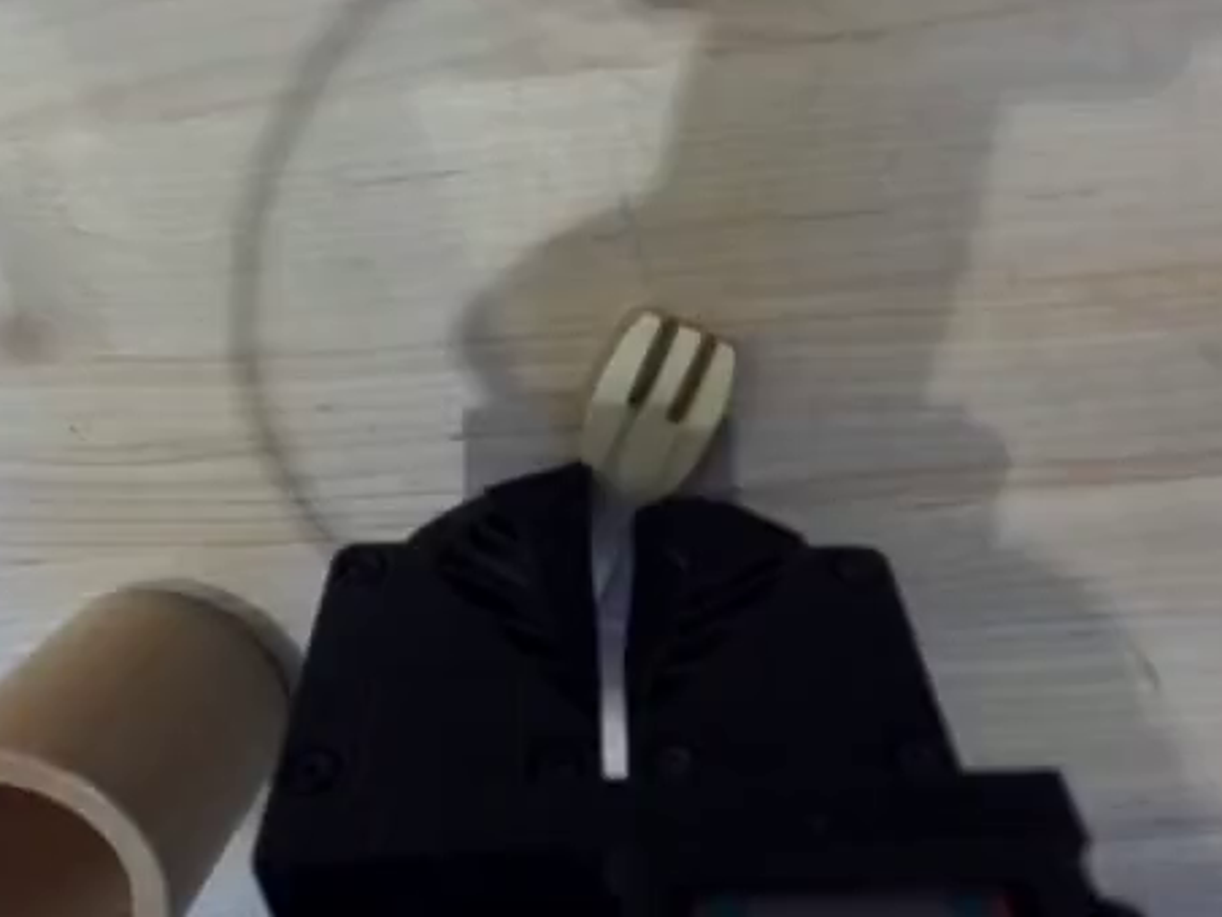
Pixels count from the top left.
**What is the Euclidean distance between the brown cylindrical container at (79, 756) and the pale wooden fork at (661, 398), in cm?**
12.6 cm.

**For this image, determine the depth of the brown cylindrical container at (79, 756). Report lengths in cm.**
17.5 cm.

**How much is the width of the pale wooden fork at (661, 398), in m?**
0.028 m.

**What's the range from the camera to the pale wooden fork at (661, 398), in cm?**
20.5 cm.

